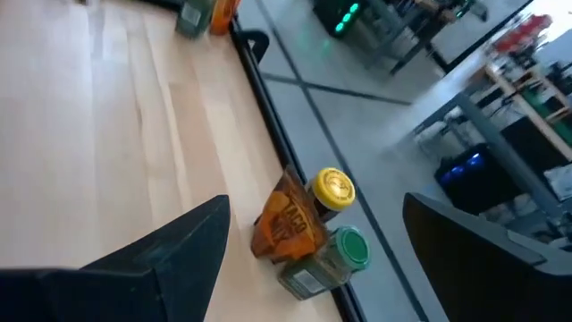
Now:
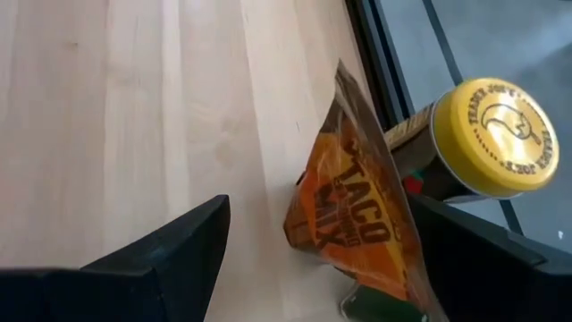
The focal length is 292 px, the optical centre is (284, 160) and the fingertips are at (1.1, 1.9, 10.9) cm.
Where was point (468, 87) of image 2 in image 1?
[323, 171]
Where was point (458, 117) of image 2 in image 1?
[320, 182]
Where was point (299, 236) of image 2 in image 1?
[262, 247]
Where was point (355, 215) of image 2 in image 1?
[292, 223]
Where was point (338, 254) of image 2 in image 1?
[285, 245]
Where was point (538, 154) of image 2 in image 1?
[348, 193]
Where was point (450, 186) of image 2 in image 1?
[323, 209]
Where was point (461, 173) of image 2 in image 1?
[325, 203]
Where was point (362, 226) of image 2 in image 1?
[295, 227]
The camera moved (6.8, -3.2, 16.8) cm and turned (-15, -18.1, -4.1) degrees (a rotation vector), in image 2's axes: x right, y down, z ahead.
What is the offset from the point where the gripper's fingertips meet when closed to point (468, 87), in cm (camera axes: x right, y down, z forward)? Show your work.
In image 1: (323, 171)
Lens distortion: small
Corrected for the turn = (323, 171) rotated by (15, 18.1, 4.1) degrees = (429, 97)
Shift in x = 429 - 468 = -39 px
Pixels from centre = 429 - 284 = 145 px
Depth = (focal length * move right - pixels from centre * move ahead) / shift = (292 * 6.8 - 145 * 16.8) / (-39) = (1985.6 - 2436) / (-39) = -450.4 / (-39) = 11.5 cm
Right of the camera: about 7.4 cm
Down from the camera: about -2.9 cm
Offset = (right, down, depth) - fingertips = (7.4, -2.9, 11.5) - (1.1, 1.9, 10.9) = (6.3, -4.8, 0.6) cm
Between the fingers? no
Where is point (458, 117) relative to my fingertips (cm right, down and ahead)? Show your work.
In image 1: (320, 182)
Lens distortion: small
Corrected for the turn = (320, 182) rotated by (15, 18.1, 4.1) degrees = (424, 109)
Shift in x = 424 - 458 = -34 px
Pixels from centre = 424 - 284 = 140 px
Depth = (focal length * move right - pixels from centre * move ahead) / shift = (292 * 6.8 - 140 * 16.8) / (-34) = (1985.6 - 2352) / (-34) = -366.4 / (-34) = 10.8 cm
Right of the camera = (x - centre x) * depth / focal length = (458 - 284) * 10.8 / 292 = 6.4 cm
Down from the camera = (y - centre y) * depth / focal length = (117 - 160) * 10.8 / 292 = -1.6 cm
Offset = (right, down, depth) - fingertips = (6.4, -1.6, 10.8) - (1.1, 1.9, 10.9) = (5.3, -3.5, -0.1) cm
Between the fingers? no
